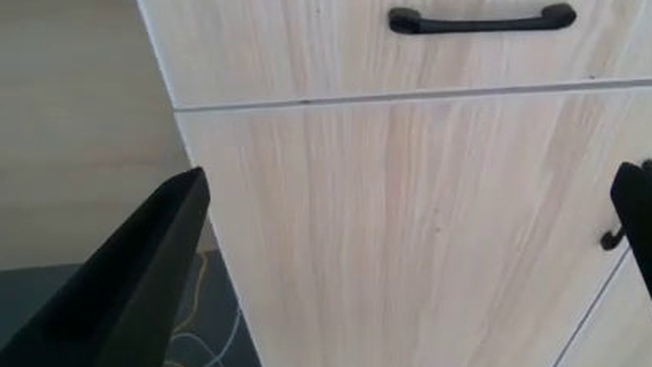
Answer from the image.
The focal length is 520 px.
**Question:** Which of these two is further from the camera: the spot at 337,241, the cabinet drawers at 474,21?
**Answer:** The spot at 337,241.

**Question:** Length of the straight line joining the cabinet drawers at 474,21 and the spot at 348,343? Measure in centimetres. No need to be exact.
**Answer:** 59 centimetres.

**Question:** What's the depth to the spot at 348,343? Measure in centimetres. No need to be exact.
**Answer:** 83 centimetres.

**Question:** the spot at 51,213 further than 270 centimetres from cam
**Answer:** No.

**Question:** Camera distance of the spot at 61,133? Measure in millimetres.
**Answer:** 1103 millimetres.

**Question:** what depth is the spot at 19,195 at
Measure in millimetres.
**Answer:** 1213 millimetres.

